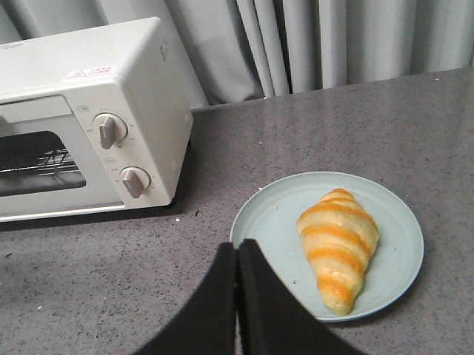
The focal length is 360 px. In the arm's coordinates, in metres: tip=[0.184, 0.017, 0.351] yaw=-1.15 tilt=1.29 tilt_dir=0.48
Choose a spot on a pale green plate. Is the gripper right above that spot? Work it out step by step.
Pale green plate: at (267, 217)
Where the gripper would land: below the picture
Gap right in the picture ≈ -0.012 m
Gap up in the picture ≈ 0.249 m
Picture right, in the arm's axes = (cos(yaw), sin(yaw)) = (cos(-1.15), sin(-1.15)) = (0.408, -0.913)
Picture up, in the arm's axes = (-sin(yaw), cos(yaw)) = (0.913, 0.408)
Move = gap right · picture right + gap up · picture up = -0.012 · (0.408, -0.913) + 0.249 · (0.913, 0.408) = (0.222, 0.113) m
Goal = tip + move = (0.184, 0.017) + (0.222, 0.113) = (0.406, 0.130) m
Distance to move = √(0.222² + 0.113²) = 0.249 m
Lined up (within 0.02 m)? 0.249 ≥ 0.02, so no
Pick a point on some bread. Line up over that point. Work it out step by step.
Bread: at (336, 229)
Where the gripper would land: below the picture
Gap right in the picture ≈ 0.059 m
Gap up in the picture ≈ 0.178 m
Picture right, in the arm's axes = (cos(yaw), sin(yaw)) = (cos(-1.15), sin(-1.15)) = (0.408, -0.913)
Picture up, in the arm's axes = (-sin(yaw), cos(yaw)) = (0.913, 0.408)
Move = gap right · picture right + gap up · picture up = 0.059 · (0.408, -0.913) + 0.178 · (0.913, 0.408) = (0.187, 0.019) m
Goal = tip + move = (0.184, 0.017) + (0.187, 0.019) = (0.371, 0.036) m
Distance to move = √(0.187² + 0.019²) = 0.188 m
Lined up before moving (within 0.02 m)? 0.188 ≥ 0.02, so no
